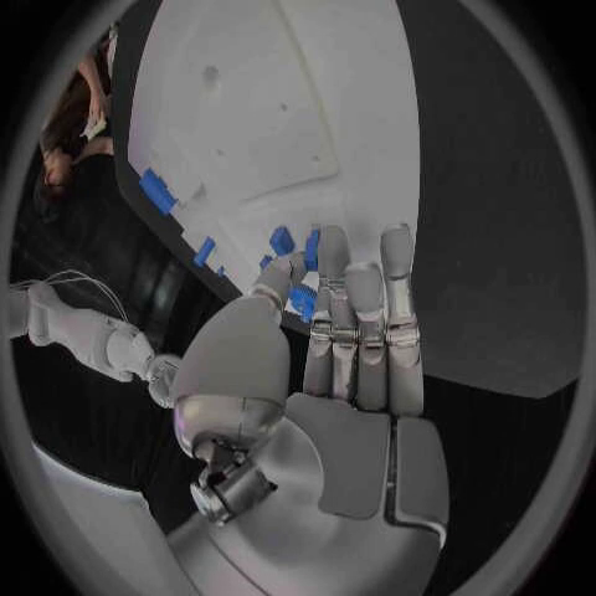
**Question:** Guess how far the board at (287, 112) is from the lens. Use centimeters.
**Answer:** I'd estimate 7.0cm.

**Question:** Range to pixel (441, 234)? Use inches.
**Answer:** About 3.8in.

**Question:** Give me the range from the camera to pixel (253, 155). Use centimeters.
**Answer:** It's 10.0cm away.

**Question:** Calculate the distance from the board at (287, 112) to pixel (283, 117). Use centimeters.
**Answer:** Roughly 0.4cm in a straight line.

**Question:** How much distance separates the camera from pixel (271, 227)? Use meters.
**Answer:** I'd estimate 0.161m.

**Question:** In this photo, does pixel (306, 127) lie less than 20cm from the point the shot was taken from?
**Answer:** Yes.

